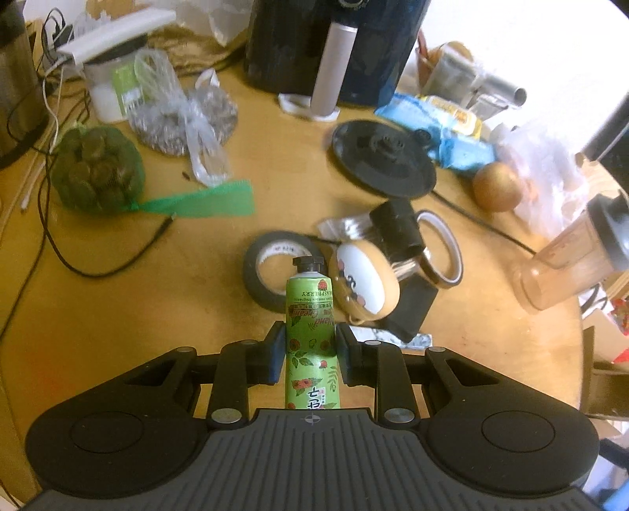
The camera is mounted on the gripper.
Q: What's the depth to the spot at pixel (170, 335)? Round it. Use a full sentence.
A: The spot at pixel (170, 335) sits 22 centimetres from the camera.
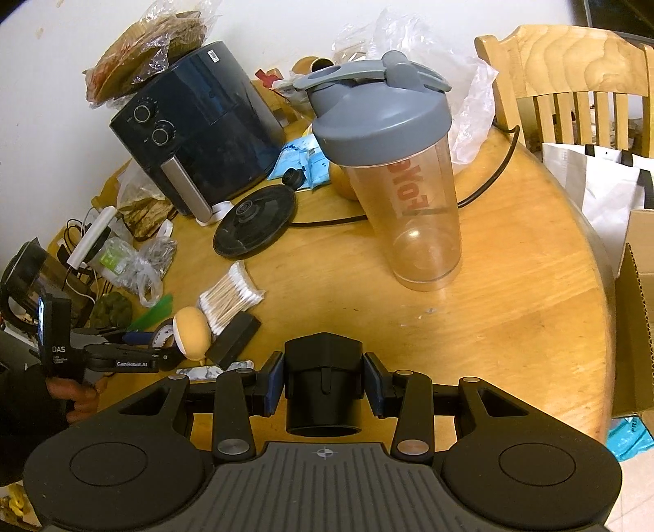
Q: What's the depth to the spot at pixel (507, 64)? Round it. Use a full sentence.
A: The spot at pixel (507, 64) sits 29 centimetres from the camera.
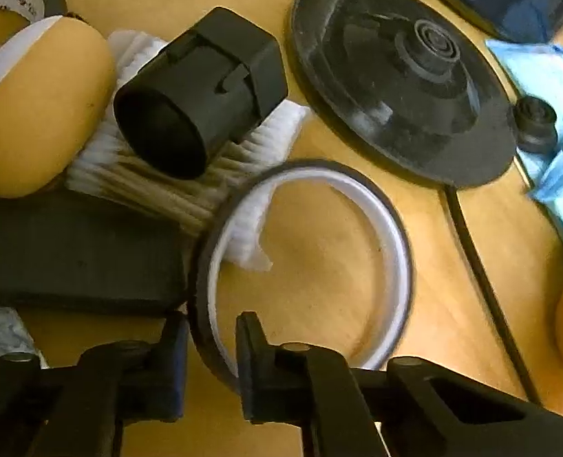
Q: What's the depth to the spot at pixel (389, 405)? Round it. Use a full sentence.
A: The spot at pixel (389, 405) sits 9 centimetres from the camera.
